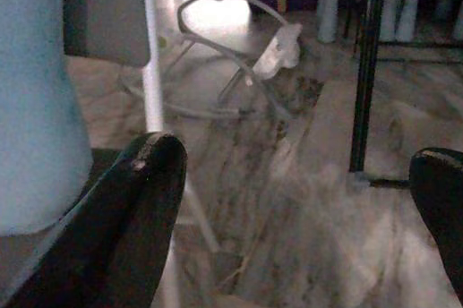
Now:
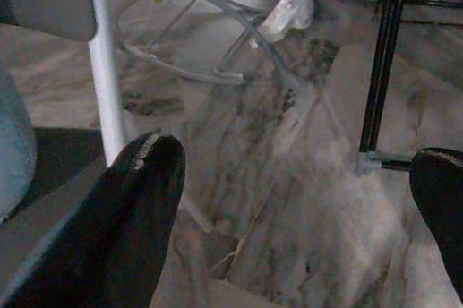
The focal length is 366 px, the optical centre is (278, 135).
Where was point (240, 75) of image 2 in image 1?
[236, 111]
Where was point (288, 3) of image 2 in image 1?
[277, 45]
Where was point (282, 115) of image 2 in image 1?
[276, 144]
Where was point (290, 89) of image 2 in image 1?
[282, 122]
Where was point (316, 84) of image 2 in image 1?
[305, 116]
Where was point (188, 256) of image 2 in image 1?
[197, 275]
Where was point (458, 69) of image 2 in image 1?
[431, 99]
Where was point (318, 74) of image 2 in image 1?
[306, 108]
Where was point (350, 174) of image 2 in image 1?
[342, 193]
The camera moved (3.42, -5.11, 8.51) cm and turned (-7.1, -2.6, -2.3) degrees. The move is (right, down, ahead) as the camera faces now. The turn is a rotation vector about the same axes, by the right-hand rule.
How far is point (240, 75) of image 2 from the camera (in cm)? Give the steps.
Same point in image 1: (236, 111)
Lens distortion: small
With the camera's turn undone = (236, 111) rotated by (7.1, 2.6, 2.3) degrees = (254, 64)
Disparity in x = 254 - 240 = 14 px
Pixels from centre = 254 - 278 = -24 px
Depth = (focal length * move right - pixels from centre * move ahead) / disparity = (366 * 3.42 - (-24) * 8.51) / 14 = (1251.72 - (-204.24)) / 14 = 1455.96 / 14 = 104.0 cm
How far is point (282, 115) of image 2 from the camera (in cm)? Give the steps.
Same point in image 1: (276, 144)
Lens distortion: small
With the camera's turn undone = (276, 144) rotated by (7.1, 2.6, 2.3) degrees = (293, 99)
Disparity in y = 99 - 115 = -16 px
Pixels from centre = 99 - 135 = -36 px
Depth = (focal length * move down - pixels from centre * move ahead) / disparity = (366 * (-5.11) - (-36) * 8.51) / (-16) = (-1870.26 - (-306.36)) / (-16) = -1563.9 / (-16) = 97.7 cm
